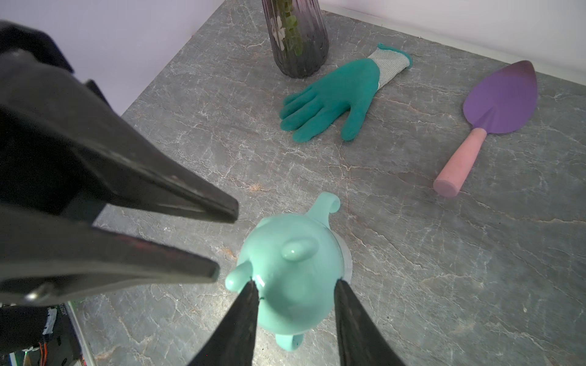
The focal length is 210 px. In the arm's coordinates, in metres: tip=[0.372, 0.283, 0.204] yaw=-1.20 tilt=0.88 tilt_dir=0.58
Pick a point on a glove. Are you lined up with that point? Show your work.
Glove: pixel (345, 90)
Where the gripper would land if it went straight down: (298, 293)
Gap right in the picture ≈ 0.039 m
Gap up in the picture ≈ 0.261 m
Picture right, in the arm's axes = (cos(yaw), sin(yaw)) = (cos(-1.20), sin(-1.20)) = (0.362, -0.932)
Picture up, in the arm's axes = (-sin(yaw), cos(yaw)) = (0.932, 0.362)
Move = gap right × picture right + gap up × picture up = 0.039 × (0.362, -0.932) + 0.261 × (0.932, 0.362) = (0.257, 0.058) m
New position = tip + move = (0.372, 0.283) + (0.257, 0.058) = (0.629, 0.341) m
Length of the move = √(0.257² + 0.058²) = 0.263 m
Lined up (within 0.02 m)? 0.263 ≥ 0.02, so no
